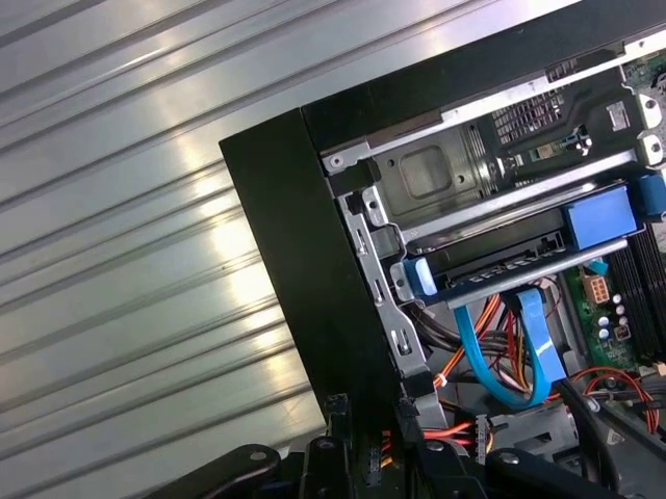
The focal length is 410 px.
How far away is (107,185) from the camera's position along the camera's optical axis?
0.343 meters

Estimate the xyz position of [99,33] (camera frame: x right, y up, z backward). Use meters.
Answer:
(-0.190, 0.180, -0.332)

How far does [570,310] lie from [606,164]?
0.191 m

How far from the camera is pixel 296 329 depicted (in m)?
0.171

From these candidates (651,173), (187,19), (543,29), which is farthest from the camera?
(187,19)

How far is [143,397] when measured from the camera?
0.360 metres

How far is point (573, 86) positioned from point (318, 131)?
0.139 m

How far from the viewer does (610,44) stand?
15.9 centimetres

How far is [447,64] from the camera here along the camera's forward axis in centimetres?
15.8

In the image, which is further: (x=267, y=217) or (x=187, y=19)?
(x=187, y=19)

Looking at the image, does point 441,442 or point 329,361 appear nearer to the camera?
point 441,442

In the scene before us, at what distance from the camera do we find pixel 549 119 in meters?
0.238

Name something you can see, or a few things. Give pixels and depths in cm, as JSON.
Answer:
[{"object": "disk", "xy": [489, 253], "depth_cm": 18.7}]

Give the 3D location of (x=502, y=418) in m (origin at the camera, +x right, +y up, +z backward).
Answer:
(0.122, -0.118, -0.294)

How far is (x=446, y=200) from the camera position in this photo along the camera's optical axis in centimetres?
33.3

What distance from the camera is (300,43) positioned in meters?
0.331

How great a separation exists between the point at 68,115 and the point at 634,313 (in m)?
0.485

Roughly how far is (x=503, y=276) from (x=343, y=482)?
13.0 cm
